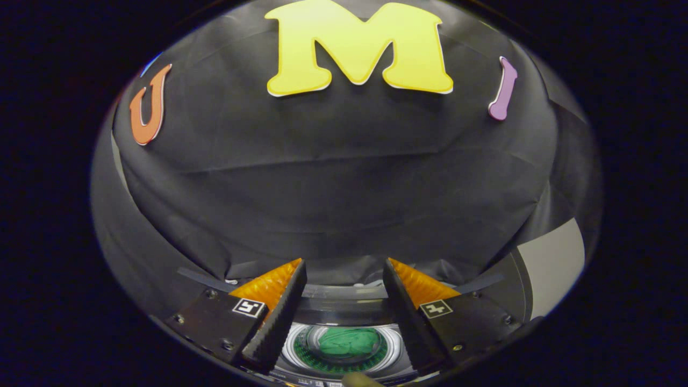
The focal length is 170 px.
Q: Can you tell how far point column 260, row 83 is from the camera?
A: 0.226 metres.
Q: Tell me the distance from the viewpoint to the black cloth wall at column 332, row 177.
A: 0.405 metres.
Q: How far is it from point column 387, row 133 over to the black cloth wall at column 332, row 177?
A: 0.170 metres.
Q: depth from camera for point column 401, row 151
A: 0.372 metres.
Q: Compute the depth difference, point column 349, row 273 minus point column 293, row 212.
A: 0.213 metres.
